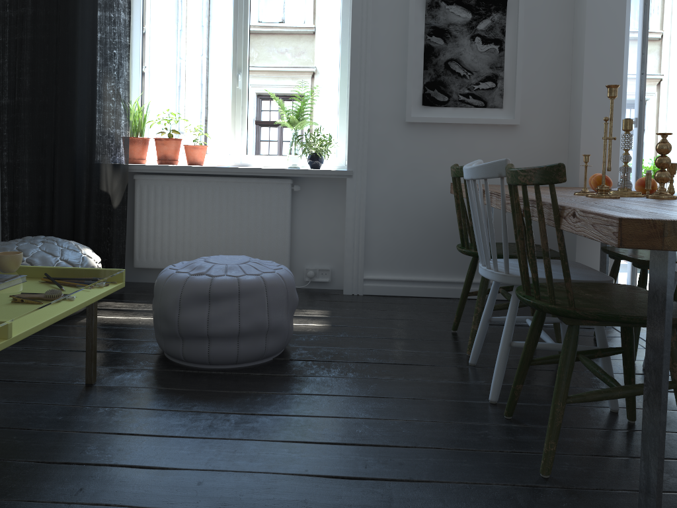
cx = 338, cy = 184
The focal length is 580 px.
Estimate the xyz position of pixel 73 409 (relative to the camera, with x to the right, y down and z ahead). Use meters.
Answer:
(-0.85, 0.72, 1.86)

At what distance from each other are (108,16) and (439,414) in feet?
9.60

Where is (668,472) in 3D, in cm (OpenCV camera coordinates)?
(89, 78, 157)

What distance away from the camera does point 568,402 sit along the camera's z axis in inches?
61.1

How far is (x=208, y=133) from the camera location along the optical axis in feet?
13.5

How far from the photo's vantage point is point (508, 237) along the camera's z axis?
3.58 metres

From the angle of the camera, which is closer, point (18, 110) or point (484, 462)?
point (484, 462)

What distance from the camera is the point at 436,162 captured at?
3.58m

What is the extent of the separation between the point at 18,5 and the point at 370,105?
2.20 m

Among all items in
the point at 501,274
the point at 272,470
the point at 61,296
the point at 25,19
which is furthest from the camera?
the point at 61,296

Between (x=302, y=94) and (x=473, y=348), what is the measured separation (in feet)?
7.54

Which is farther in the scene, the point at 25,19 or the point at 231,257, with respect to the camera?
the point at 25,19

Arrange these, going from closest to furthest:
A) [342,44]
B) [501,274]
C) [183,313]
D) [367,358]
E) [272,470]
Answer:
[272,470]
[501,274]
[183,313]
[367,358]
[342,44]

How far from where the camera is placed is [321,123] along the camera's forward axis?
4085mm

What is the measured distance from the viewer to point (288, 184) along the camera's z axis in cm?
364

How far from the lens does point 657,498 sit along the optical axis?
1.28 meters

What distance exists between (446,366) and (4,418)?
5.16 ft

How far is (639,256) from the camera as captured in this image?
2.54m

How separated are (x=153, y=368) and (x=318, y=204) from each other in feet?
5.58

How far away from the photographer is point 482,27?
3.54 meters

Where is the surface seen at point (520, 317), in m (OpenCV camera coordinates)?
(0.74, 0.54, 2.35)

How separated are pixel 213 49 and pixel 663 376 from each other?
3.52 metres

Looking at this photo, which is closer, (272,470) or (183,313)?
(272,470)
